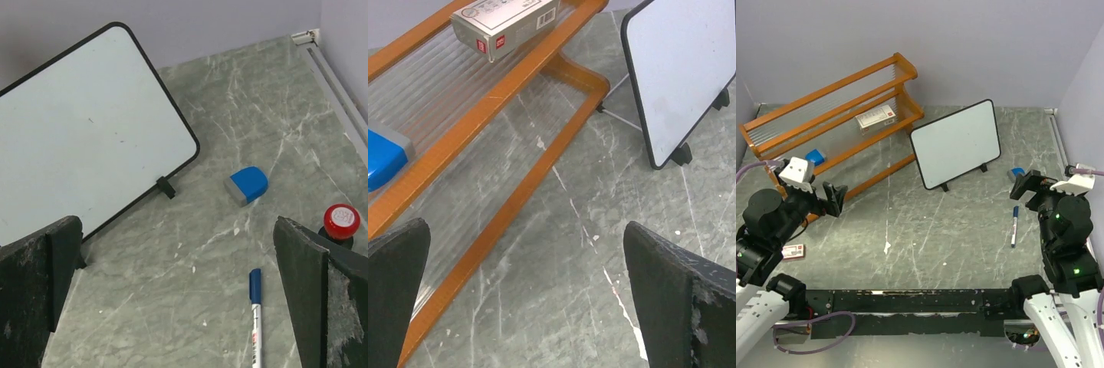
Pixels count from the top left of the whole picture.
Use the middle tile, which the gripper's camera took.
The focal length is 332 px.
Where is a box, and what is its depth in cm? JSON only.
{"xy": [504, 22], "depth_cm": 33.2}
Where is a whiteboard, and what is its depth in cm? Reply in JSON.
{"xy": [681, 70], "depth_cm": 44.3}
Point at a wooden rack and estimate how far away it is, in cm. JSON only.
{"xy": [468, 129], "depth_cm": 29.3}
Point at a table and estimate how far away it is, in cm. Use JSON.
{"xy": [560, 306], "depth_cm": 37.6}
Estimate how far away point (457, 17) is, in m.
0.334
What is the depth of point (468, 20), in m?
0.328
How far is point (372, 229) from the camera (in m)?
0.235
